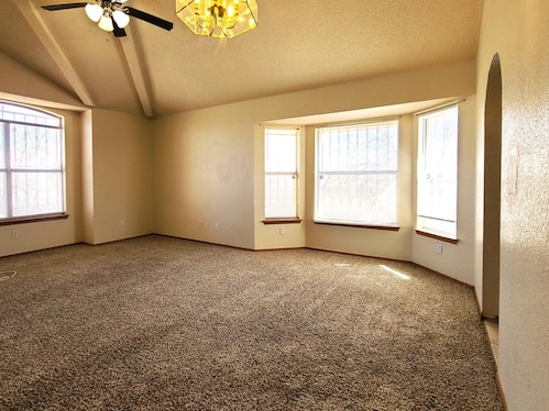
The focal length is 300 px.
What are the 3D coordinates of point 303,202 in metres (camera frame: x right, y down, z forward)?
(0.46, -0.06, 5.24)

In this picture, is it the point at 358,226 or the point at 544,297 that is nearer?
the point at 544,297

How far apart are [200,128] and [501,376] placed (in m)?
5.12

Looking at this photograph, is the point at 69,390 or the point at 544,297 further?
the point at 69,390

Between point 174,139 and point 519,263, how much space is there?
5695mm

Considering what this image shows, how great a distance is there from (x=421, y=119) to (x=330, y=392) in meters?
3.61

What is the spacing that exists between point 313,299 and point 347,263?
55.1 inches

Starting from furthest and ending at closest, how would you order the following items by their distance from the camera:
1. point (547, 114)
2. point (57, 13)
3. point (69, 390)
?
1. point (57, 13)
2. point (69, 390)
3. point (547, 114)

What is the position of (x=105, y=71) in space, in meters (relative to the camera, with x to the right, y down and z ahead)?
(-2.67, -2.10, 4.42)

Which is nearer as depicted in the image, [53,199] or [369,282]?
[369,282]

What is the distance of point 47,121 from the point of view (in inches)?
191

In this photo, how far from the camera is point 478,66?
328 centimetres

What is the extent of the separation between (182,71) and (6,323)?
3732mm

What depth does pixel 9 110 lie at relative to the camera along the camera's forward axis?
14.2 ft

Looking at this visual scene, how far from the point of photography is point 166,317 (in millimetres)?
2723

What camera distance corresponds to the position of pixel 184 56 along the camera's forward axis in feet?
13.3

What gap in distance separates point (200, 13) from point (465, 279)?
3776 mm

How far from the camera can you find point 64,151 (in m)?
5.07

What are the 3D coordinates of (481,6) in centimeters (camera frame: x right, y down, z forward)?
(187, -182, 280)

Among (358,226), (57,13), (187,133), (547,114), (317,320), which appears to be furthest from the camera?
(187,133)

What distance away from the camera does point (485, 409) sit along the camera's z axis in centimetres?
180

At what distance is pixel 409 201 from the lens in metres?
4.42

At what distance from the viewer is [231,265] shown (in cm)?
430
